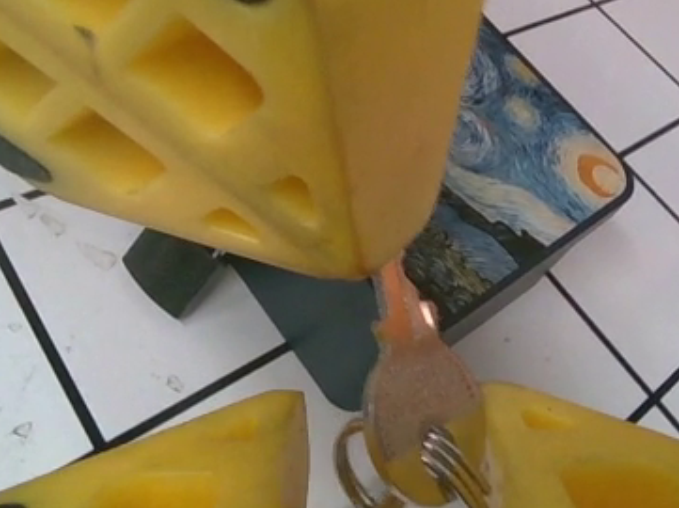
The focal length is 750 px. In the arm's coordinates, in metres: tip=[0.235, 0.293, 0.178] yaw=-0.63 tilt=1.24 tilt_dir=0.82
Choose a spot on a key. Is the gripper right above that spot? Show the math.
Key: pixel (422, 388)
Where the gripper would land: (377, 435)
Offset right in the image ≈ 0.006 m
Offset up in the image ≈ 0.006 m
Image right, in the arm's axes = (cos(yaw), sin(yaw)) = (cos(-0.63), sin(-0.63)) = (0.808, -0.589)
Image up, in the arm's axes = (-sin(yaw), cos(yaw)) = (0.589, 0.808)
Move = offset right · image right + offset up · image up = 0.006 · (0.808, -0.589) + 0.006 · (0.589, 0.808) = (0.008, 0.001) m
New position = tip + move = (0.235, 0.293) + (0.008, 0.001) = (0.243, 0.294) m
Distance to move = √(0.008² + 0.001²) = 0.008 m
Lined up (within 0.02 m)? 0.008 < 0.02, so yes
